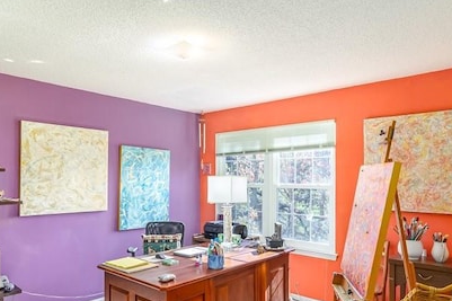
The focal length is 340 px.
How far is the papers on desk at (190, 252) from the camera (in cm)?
312.7
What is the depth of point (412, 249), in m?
3.051
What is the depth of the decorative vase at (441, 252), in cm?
295.3
